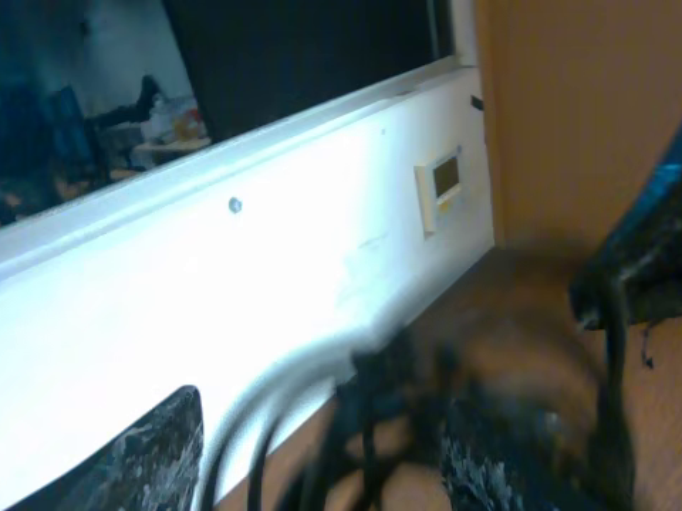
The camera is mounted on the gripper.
[INFO] depth to the spot at (179, 274) (centimetres): 48
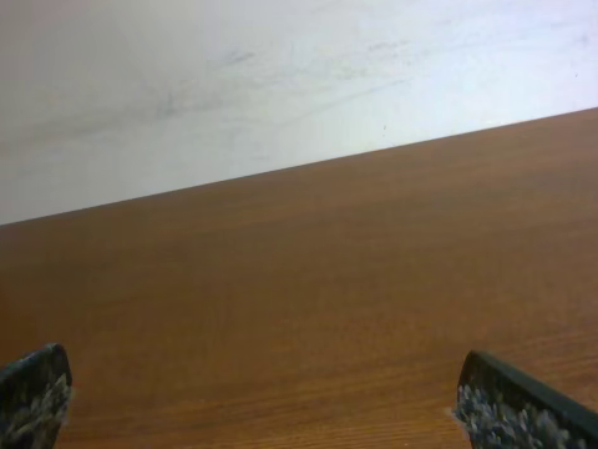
[INFO] depth to the spot at (107, 388) (centimetres): 31
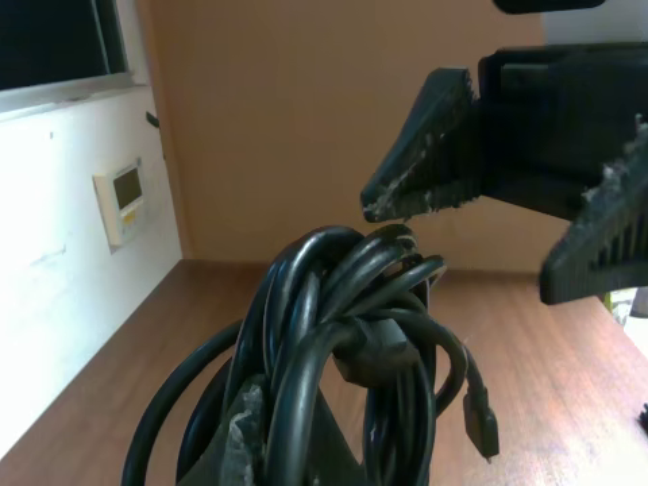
[INFO] depth to the spot at (343, 417) (centimetres): 55
